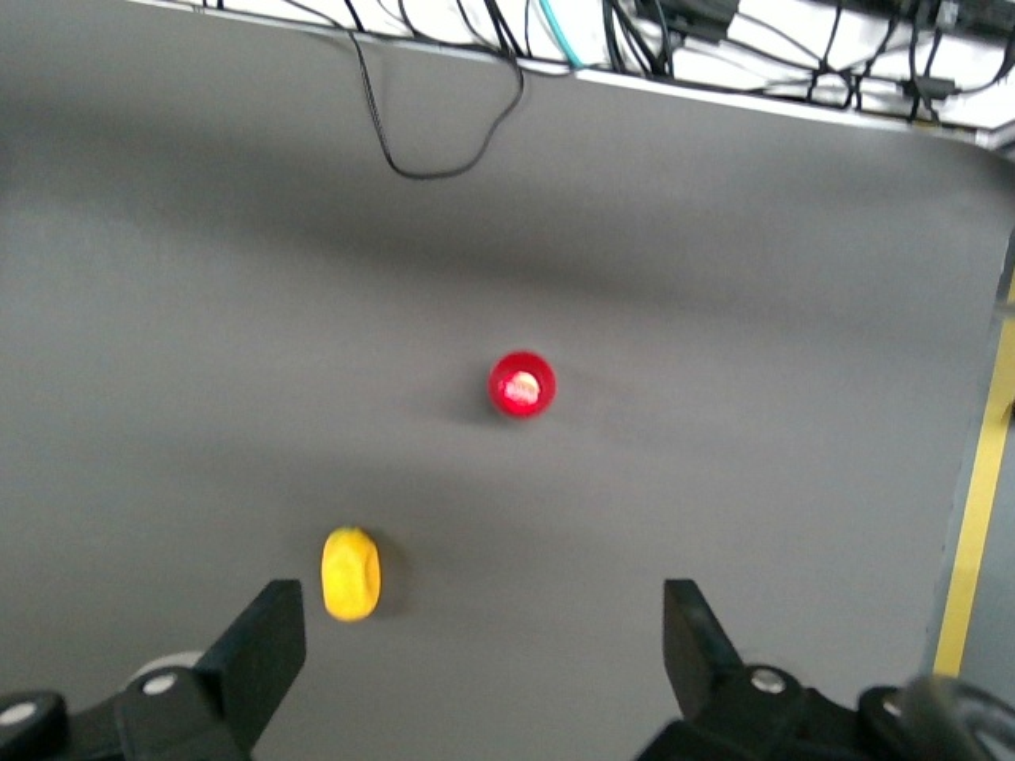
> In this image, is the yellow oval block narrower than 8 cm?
yep
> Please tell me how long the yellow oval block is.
7.9 cm
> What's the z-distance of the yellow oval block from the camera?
52.6 cm
